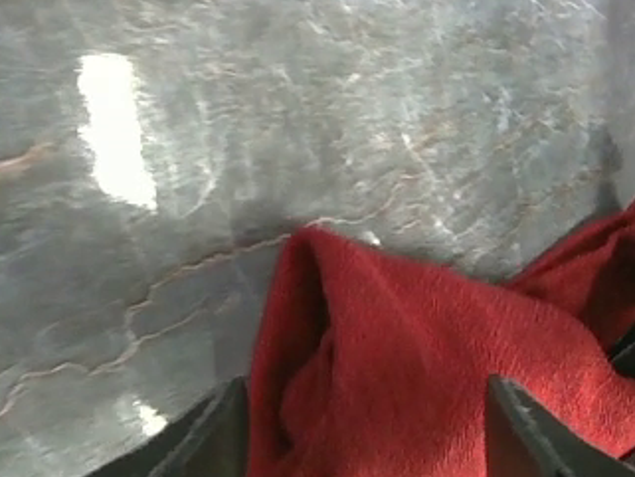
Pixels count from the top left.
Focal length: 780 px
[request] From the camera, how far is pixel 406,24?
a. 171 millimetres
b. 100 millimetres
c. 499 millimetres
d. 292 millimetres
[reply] a
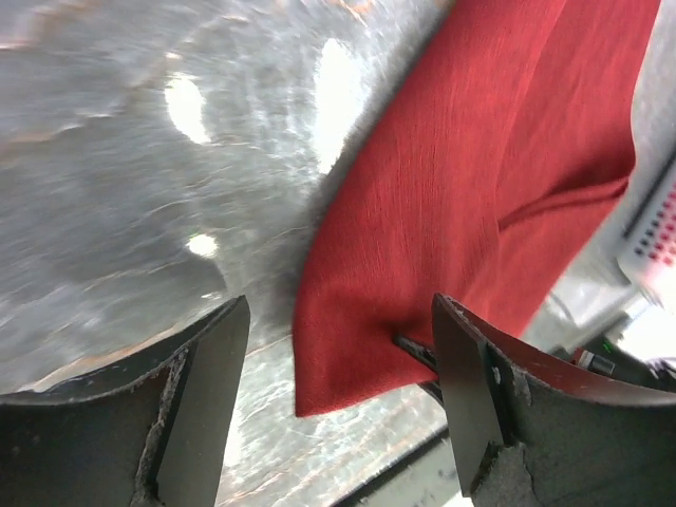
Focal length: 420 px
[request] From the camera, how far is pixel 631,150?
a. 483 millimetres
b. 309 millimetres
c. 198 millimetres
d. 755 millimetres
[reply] b
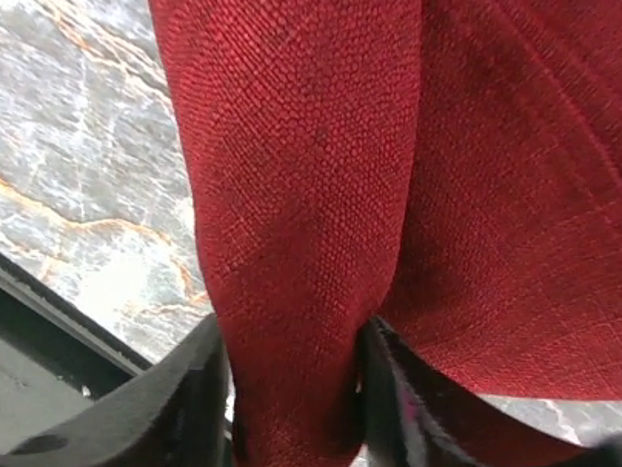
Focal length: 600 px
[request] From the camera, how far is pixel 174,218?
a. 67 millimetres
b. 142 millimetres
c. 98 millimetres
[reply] b
